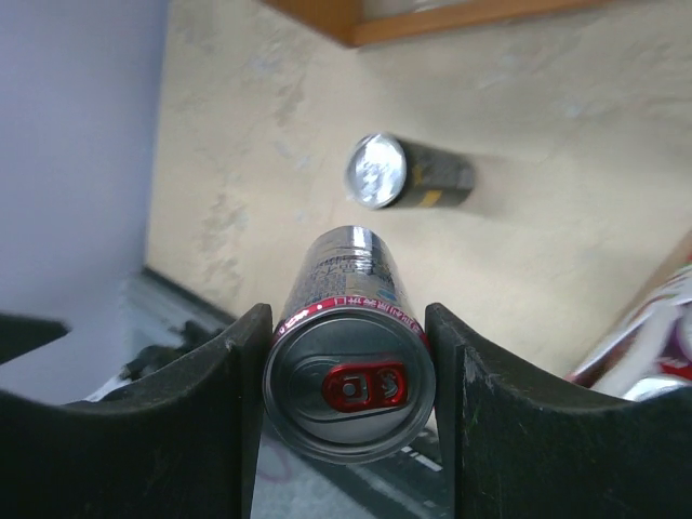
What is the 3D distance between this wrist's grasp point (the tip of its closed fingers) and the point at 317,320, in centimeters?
3.5

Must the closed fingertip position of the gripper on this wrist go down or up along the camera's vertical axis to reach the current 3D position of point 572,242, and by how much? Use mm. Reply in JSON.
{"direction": "up", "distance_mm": 36}

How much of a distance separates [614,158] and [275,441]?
0.552 metres

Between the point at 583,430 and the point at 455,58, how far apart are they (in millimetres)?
442

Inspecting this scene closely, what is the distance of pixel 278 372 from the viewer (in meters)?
0.118

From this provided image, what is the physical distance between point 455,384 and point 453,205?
345 mm

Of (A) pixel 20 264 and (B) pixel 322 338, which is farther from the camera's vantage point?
(A) pixel 20 264

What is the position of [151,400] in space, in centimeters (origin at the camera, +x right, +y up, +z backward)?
(-3.2, -2.2, -6.7)

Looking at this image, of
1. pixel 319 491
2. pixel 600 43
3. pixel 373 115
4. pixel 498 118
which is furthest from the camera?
pixel 319 491

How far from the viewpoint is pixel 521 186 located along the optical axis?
1.311 feet

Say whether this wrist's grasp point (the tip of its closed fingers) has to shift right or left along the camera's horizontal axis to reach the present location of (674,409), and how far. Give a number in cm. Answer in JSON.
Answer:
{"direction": "right", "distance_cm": 3.1}

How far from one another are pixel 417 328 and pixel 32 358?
0.814 metres

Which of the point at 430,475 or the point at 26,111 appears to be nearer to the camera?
the point at 430,475

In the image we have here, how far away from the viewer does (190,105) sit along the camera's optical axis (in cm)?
65.5

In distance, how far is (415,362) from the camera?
12.0cm

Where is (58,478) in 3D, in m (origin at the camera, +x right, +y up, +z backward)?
(-0.031, -0.023, -0.044)

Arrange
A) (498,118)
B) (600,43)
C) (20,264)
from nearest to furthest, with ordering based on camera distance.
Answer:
(600,43)
(498,118)
(20,264)

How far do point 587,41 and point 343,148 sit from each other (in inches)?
10.39

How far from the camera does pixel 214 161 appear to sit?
25.07 inches

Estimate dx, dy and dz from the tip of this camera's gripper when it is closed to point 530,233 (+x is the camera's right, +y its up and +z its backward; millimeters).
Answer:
(168, 46, -250)

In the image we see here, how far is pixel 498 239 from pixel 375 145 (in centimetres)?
17.3

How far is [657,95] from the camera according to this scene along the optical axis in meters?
0.335

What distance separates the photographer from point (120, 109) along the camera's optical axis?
0.675m

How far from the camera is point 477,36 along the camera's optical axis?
15.99 inches

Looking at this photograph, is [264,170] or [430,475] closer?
[430,475]

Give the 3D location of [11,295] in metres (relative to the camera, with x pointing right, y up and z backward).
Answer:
(-0.521, -0.047, -0.639)

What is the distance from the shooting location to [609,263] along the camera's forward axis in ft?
1.201
